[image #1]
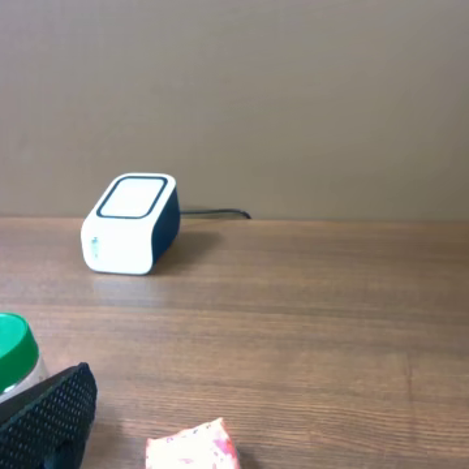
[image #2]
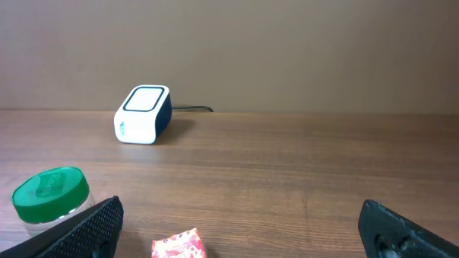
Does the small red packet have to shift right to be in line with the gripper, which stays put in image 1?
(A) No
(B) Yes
(B)
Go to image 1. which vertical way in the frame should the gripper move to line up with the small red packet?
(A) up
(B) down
(B)
